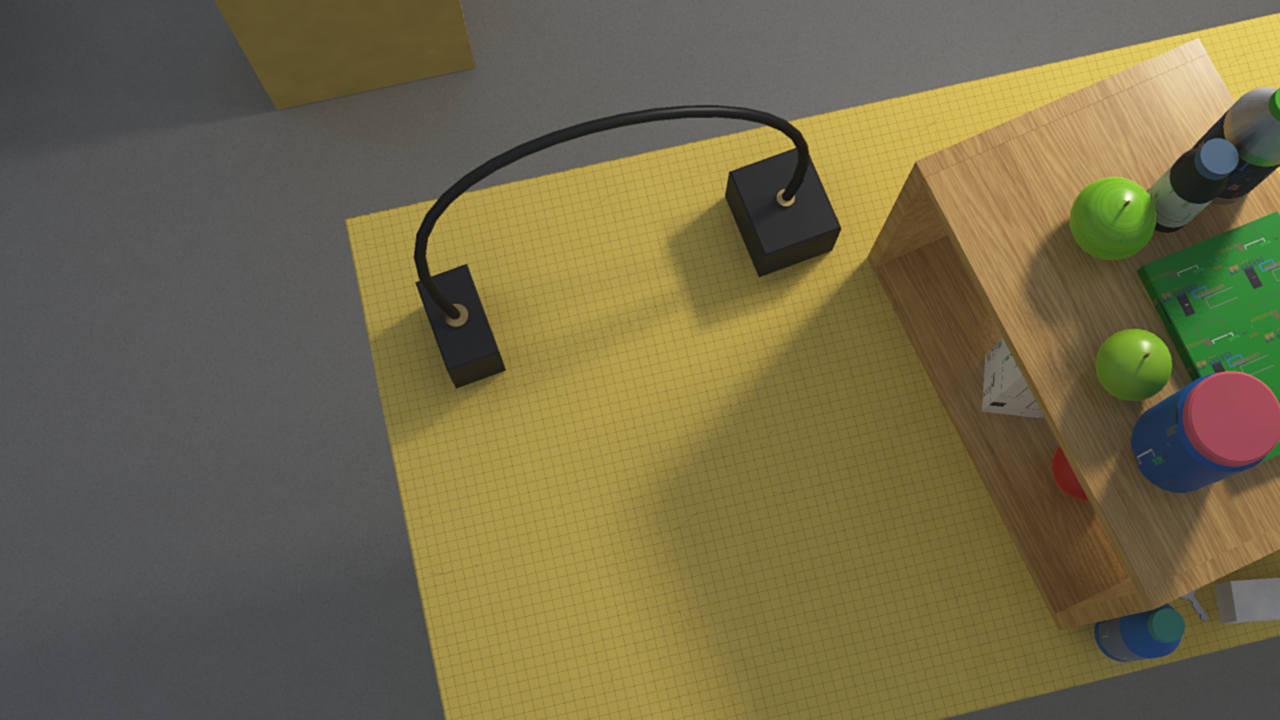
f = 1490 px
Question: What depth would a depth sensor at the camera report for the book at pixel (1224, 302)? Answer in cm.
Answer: 126 cm

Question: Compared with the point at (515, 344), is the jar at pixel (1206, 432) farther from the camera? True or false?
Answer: false

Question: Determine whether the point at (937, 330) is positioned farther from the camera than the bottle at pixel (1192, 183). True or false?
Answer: true

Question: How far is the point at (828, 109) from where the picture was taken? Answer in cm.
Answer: 236 cm

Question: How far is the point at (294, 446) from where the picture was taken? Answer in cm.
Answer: 223 cm

